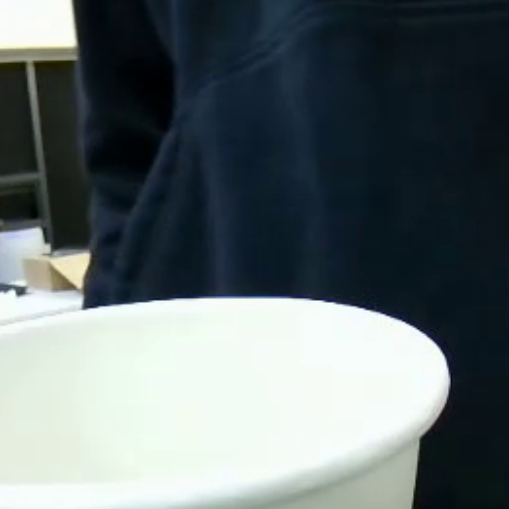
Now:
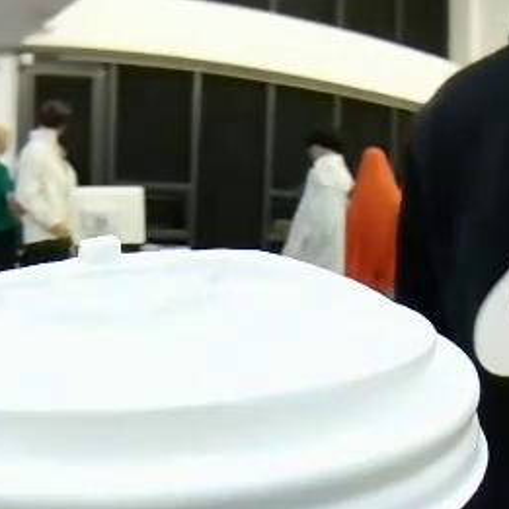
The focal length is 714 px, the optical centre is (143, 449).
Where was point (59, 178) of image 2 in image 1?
out of view
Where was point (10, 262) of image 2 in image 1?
out of view
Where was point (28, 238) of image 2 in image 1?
out of view
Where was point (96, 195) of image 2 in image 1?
out of view
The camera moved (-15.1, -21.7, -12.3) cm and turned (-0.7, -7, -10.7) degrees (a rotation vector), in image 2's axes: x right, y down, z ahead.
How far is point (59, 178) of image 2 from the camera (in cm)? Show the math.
Match in image 1: out of view, so can't triangulate
Estimated depth ≈ 397.7 cm
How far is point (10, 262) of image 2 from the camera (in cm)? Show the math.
Match in image 1: out of view, so can't triangulate
Estimated depth ≈ 446.2 cm
